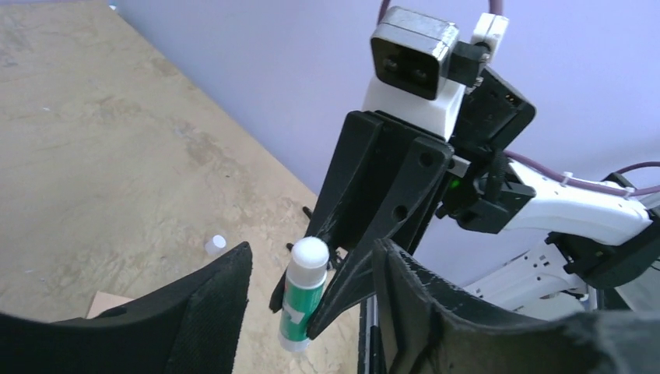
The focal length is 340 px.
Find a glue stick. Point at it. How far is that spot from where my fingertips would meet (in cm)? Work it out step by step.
Where the fingertips would meet: pixel (317, 245), depth: about 14.8 cm
Glue stick: pixel (306, 269), depth: about 15.4 cm
Ahead = object depth - fingertip depth = 15.4 - 14.8 = 0.6 cm
Right of the fingertips: about -0.5 cm
Down from the fingertips: about 1.2 cm
Distance = sqrt(ahead^2 + right^2 + down^2) = sqrt(0.6^2 + (-0.5)^2 + 1.2^2) = 1.4 cm
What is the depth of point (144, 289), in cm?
36.0
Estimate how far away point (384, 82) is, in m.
0.201
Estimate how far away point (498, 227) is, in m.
0.315
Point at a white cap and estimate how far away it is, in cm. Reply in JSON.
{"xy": [216, 245], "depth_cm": 44.3}
